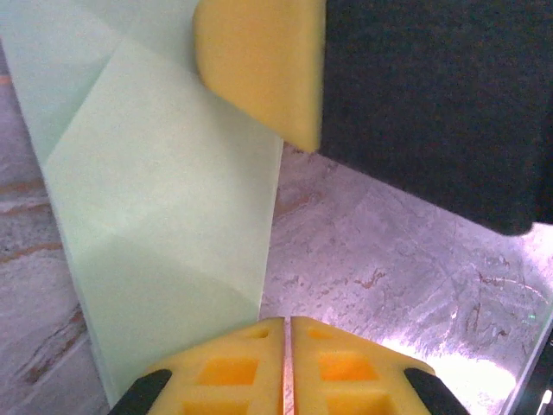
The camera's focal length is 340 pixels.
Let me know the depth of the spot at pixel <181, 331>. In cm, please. 8.1 centimeters
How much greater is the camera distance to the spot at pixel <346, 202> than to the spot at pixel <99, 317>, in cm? 4.1 centimeters
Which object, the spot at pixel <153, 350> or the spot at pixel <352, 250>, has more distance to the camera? The spot at pixel <352, 250>
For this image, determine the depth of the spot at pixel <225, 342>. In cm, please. 7.4 centimeters
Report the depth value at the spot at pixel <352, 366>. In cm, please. 7.1 centimeters
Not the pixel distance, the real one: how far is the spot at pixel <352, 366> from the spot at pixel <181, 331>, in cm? 4.1 centimeters
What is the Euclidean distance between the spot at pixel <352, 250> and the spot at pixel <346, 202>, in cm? 1.6 centimeters
